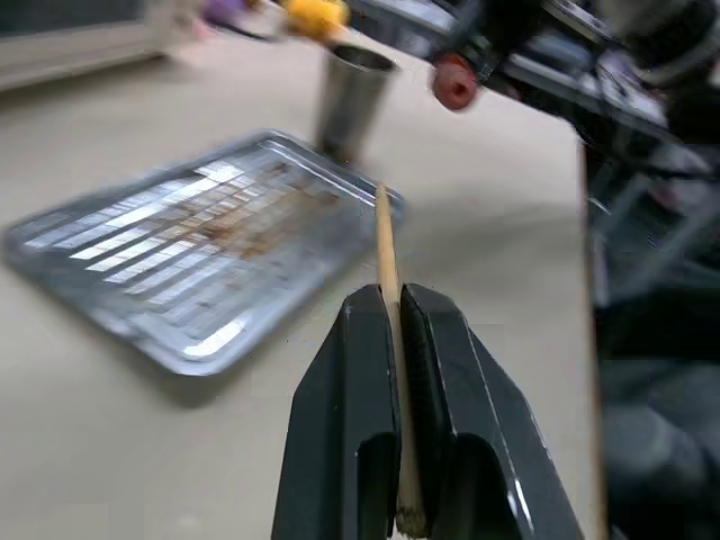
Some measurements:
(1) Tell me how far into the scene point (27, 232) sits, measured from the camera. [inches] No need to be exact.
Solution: 9 inches
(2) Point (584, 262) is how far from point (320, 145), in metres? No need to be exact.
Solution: 0.25 metres
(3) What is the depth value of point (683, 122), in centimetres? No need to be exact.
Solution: 37 centimetres
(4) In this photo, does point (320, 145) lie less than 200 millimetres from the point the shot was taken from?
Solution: no
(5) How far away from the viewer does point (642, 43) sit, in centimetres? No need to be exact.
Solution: 33 centimetres
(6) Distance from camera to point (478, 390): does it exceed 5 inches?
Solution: no
